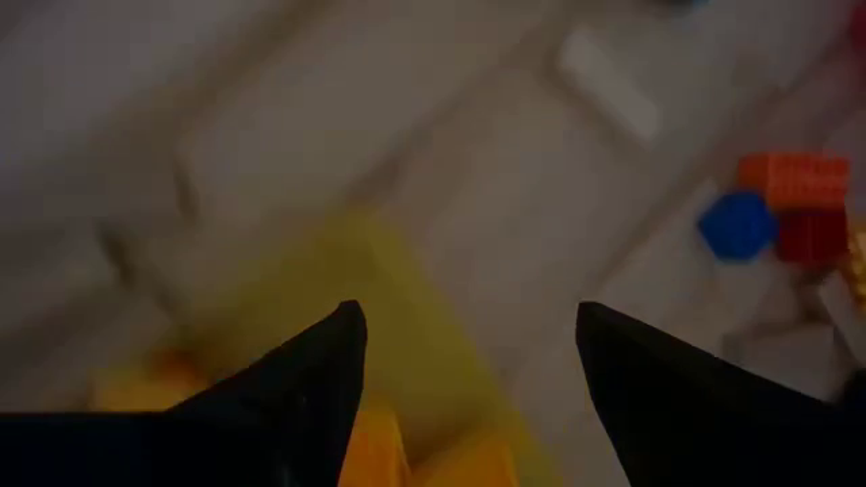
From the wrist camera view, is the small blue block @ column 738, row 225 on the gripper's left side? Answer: no
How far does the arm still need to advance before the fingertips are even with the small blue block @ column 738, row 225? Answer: 15.0cm along the approach axis.
